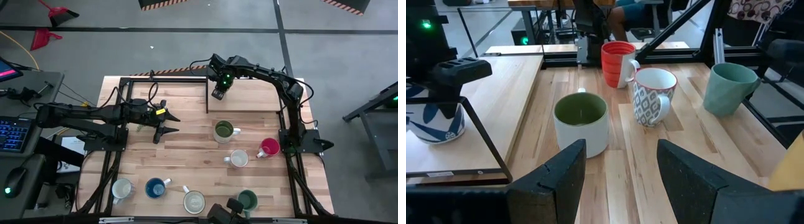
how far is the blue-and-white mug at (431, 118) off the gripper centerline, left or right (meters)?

Left by 0.268m.

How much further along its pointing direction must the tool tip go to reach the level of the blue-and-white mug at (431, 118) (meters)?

Roughly 0.176m.

